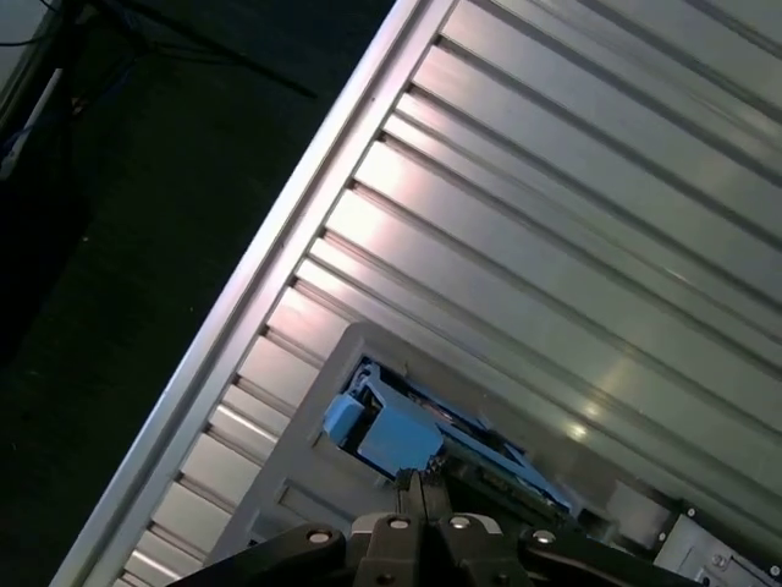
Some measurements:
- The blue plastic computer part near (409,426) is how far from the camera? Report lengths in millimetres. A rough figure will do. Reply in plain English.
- Around 180 millimeters.
